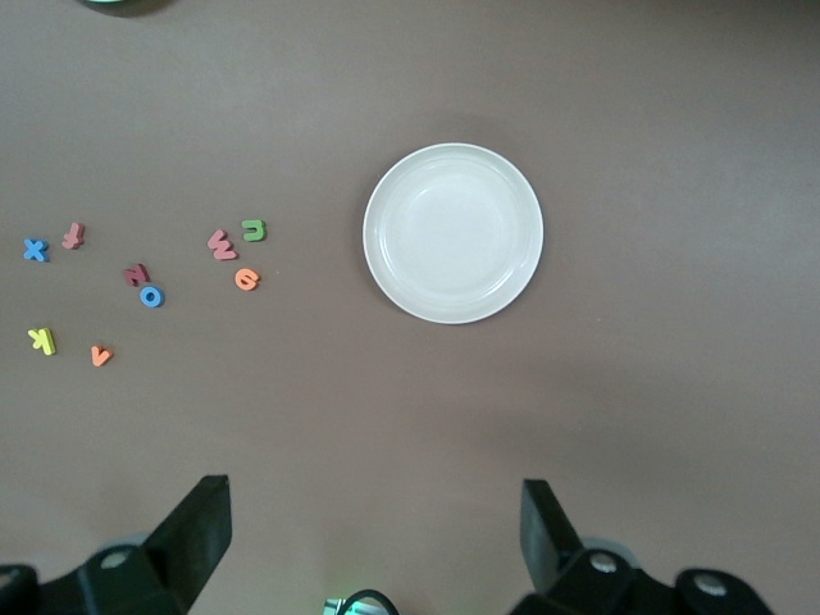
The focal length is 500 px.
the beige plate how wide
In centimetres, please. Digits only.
20.1
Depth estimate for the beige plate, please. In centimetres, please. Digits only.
56.6
